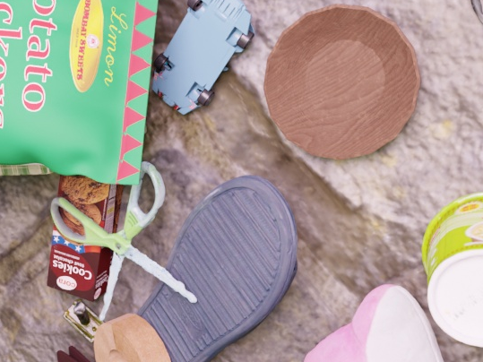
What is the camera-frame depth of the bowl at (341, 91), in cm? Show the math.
Opposite edges: (264, 81), (421, 81)
Real size across the view ≈ 12.1 cm
Size in pixels = 421 − 264 = 157 px
Focal length ≈ 820 px
Depth = focal length × real size / size in pixels = 820 × 12.1 / 157 = 63.2 cm
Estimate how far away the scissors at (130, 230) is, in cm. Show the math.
Opposite edges: (148, 162), (189, 301)
Real size across the view ≈ 12.6 cm
Size in pixels = √((189 − 148)² + (301 − 162)²) = 145 px
Depth = focal length × real size / size in pixels = 820 × 12.6 / 145 = 71.3 cm
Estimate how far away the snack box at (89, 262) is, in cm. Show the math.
Opposite edges: (93, 180), (70, 294)
Real size across the view ≈ 11.0 cm
Size in pixels = √((93 − 70)² + (294 − 180)²) = 116 px
Depth = focal length × real size / size in pixels = 820 × 11.0 / 116 = 77.8 cm
